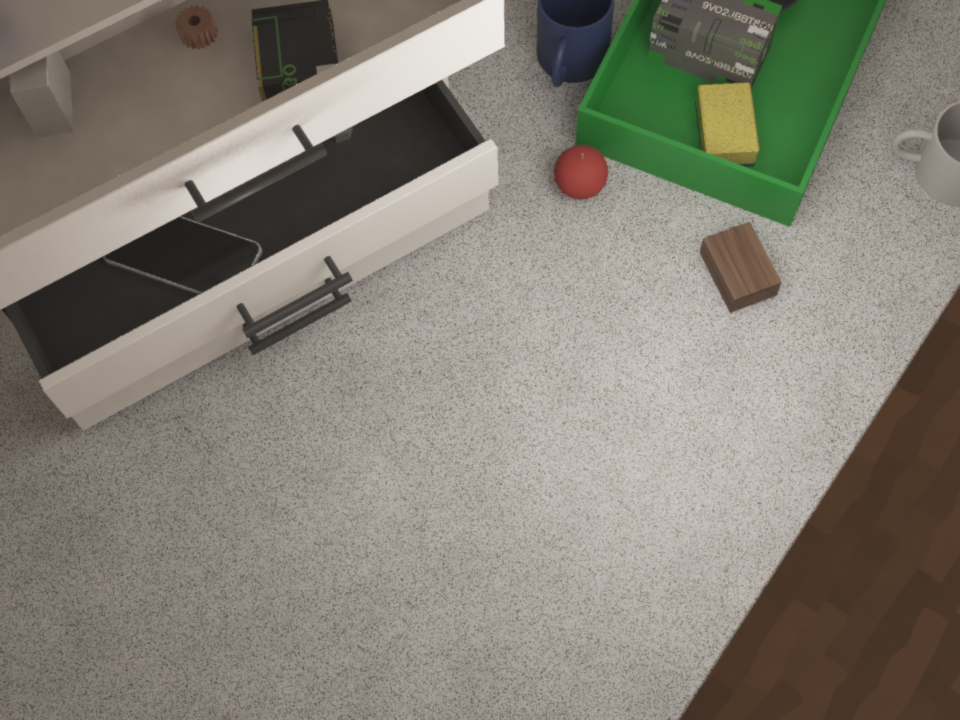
Between the block seen at x=740, y=267 and the box seen at x=292, y=44, the nearer to the camera turns out to be the box.
As the crow flies, the sponge seen at x=727, y=122 to the box seen at x=292, y=44 is 57 cm.
Between the gear seen at x=196, y=27 and the sponge seen at x=727, y=122, the greater distance from the camera belongs to the sponge.
